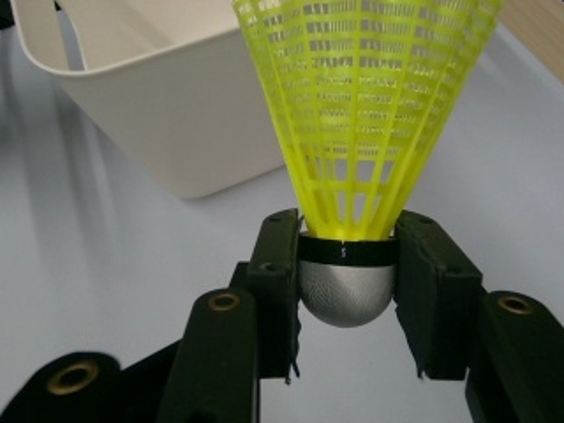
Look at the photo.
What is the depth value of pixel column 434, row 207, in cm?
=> 28.5
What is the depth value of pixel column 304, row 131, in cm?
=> 7.2
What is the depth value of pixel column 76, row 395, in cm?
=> 5.4
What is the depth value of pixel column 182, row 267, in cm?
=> 28.9
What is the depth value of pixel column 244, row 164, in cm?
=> 28.0
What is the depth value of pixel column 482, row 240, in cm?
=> 27.0
